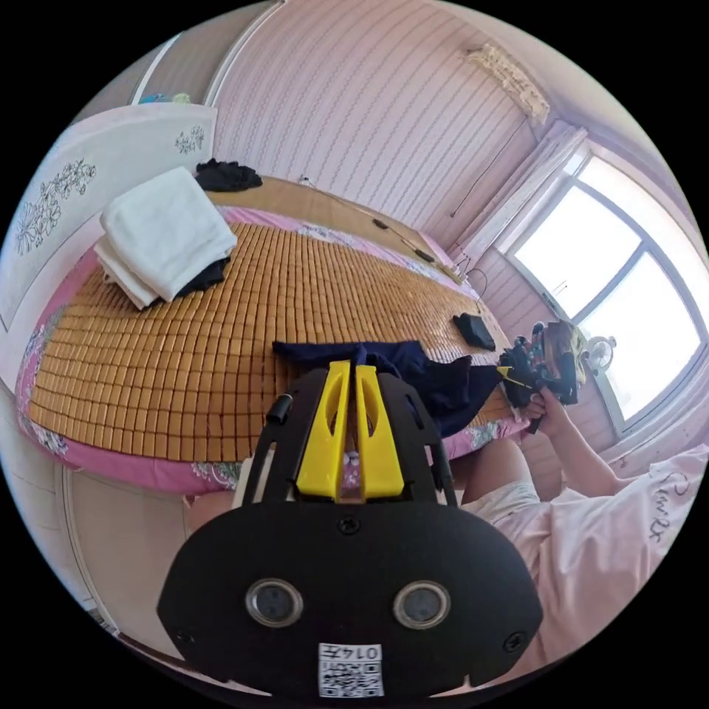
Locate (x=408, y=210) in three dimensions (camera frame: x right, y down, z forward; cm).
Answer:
(59.3, -174.9, 198.5)

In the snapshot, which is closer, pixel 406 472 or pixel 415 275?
pixel 406 472

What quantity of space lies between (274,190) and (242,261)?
1102 millimetres

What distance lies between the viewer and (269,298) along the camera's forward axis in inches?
23.19

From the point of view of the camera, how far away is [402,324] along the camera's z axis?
2.718 ft

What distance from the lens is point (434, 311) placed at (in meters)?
1.048

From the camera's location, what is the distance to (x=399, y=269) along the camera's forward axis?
1.150m

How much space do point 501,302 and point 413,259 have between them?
141.8 centimetres

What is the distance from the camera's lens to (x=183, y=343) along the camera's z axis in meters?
0.393

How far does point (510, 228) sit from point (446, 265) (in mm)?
1379

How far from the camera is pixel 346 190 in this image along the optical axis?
169.5 centimetres

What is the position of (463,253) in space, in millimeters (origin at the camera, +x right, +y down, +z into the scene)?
(1348, -1374, 2216)

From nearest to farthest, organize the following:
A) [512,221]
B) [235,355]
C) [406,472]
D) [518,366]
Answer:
[406,472], [235,355], [518,366], [512,221]

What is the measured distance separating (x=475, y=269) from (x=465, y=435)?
99.80 inches

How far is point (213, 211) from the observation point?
1.447 ft

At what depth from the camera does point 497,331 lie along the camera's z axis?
1.418 meters

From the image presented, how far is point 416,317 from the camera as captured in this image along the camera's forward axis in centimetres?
91.4

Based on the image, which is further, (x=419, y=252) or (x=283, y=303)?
(x=419, y=252)

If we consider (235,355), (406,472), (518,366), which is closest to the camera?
(406,472)

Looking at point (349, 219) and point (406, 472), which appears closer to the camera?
point (406, 472)

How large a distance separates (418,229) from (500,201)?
111.7 cm

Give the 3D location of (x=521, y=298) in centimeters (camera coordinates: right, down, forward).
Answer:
(182.5, -70.6, 180.6)

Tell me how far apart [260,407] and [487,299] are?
2692 mm
